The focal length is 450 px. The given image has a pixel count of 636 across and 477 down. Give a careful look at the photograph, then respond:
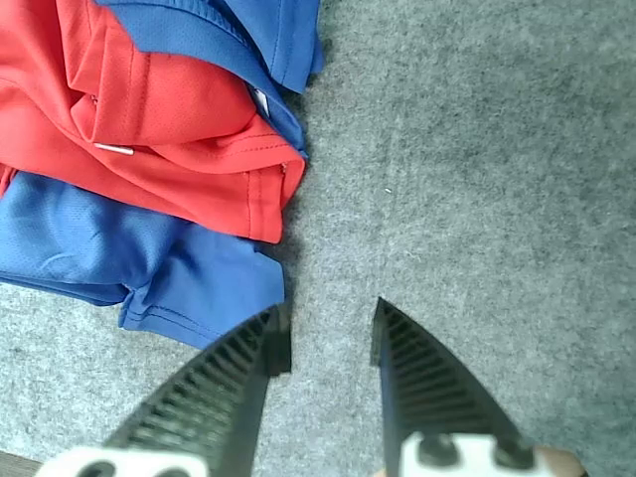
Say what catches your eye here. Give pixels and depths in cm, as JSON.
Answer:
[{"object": "red shirt", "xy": [129, 119], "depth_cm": 19.1}, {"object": "blue shirt", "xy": [150, 269], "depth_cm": 23.3}]

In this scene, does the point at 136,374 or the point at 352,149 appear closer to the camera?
the point at 352,149

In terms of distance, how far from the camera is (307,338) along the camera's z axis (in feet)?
0.861

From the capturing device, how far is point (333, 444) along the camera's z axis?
272mm

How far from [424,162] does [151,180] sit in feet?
0.451

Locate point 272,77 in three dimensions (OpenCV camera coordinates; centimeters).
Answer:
(-2.1, -7.9, 21.8)

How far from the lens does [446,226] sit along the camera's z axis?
0.784 ft

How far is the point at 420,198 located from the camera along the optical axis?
23.9 cm

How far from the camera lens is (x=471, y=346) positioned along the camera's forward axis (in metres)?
0.246

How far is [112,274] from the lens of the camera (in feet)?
0.712

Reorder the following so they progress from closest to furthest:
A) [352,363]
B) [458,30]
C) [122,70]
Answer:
[122,70]
[458,30]
[352,363]

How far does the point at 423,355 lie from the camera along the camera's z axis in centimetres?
10.6

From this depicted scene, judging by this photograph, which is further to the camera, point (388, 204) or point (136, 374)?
point (136, 374)

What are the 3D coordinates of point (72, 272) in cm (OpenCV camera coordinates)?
(-11.2, 1.5, 20.6)

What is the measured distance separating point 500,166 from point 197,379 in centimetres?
19.1

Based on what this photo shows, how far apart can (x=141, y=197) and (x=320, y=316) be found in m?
0.116

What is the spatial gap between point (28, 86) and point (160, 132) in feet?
0.195

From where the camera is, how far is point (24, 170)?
20.0cm
